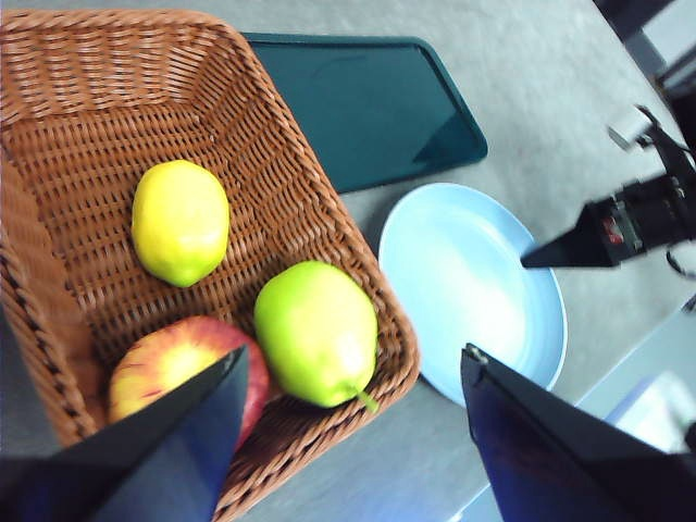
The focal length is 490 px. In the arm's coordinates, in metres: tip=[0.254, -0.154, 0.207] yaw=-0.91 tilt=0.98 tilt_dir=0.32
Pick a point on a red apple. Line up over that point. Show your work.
Red apple: pixel (179, 364)
Spot straight below the gripper: (204, 466)
Offset right in the picture: about -0.031 m
Offset up in the picture: about 0.032 m
Picture right, in the arm's axes = (cos(yaw), sin(yaw)) = (cos(-0.91), sin(-0.91)) = (0.614, -0.790)
Picture up, in the arm's axes = (-sin(yaw), cos(yaw)) = (0.790, 0.614)
Move = offset right * picture right + offset up * picture up = -0.031 * (0.614, -0.790) + 0.032 * (0.790, 0.614) = (0.006, 0.044) m
Goal = tip + move = (0.254, -0.154) + (0.006, 0.044) = (0.260, -0.110) m
Distance to move = sqrt(0.006^2 + 0.044^2) = 0.044 m
Lined up before moving (within 0.02 m)? 0.044 >= 0.02, so no
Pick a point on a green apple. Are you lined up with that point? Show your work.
Green apple: pixel (317, 332)
Spot straight below the gripper: (204, 466)
Offset right in the picture: about 0.035 m
Offset up in the picture: about 0.059 m
Picture right, in the arm's axes = (cos(yaw), sin(yaw)) = (cos(-0.91), sin(-0.91)) = (0.614, -0.790)
Picture up, in the arm's axes = (-sin(yaw), cos(yaw)) = (0.790, 0.614)
Move = offset right * picture right + offset up * picture up = 0.035 * (0.614, -0.790) + 0.059 * (0.790, 0.614) = (0.068, 0.009) m
Goal = tip + move = (0.254, -0.154) + (0.068, 0.009) = (0.322, -0.145) m
Distance to move = sqrt(0.068^2 + 0.009^2) = 0.069 m
Lined up (within 0.02 m)? 0.069 >= 0.02, so no
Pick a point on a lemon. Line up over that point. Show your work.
Lemon: pixel (182, 223)
Spot straight below the gripper: (204, 466)
Offset right in the picture: about -0.042 m
Offset up in the picture: about 0.115 m
Picture right, in the arm's axes = (cos(yaw), sin(yaw)) = (cos(-0.91), sin(-0.91)) = (0.614, -0.790)
Picture up, in the arm's axes = (-sin(yaw), cos(yaw)) = (0.790, 0.614)
Move = offset right * picture right + offset up * picture up = -0.042 * (0.614, -0.790) + 0.115 * (0.790, 0.614) = (0.065, 0.104) m
Goal = tip + move = (0.254, -0.154) + (0.065, 0.104) = (0.319, -0.050) m
Distance to move = sqrt(0.065^2 + 0.104^2) = 0.123 m
Lined up before moving (within 0.02 m)? 0.123 >= 0.02, so no
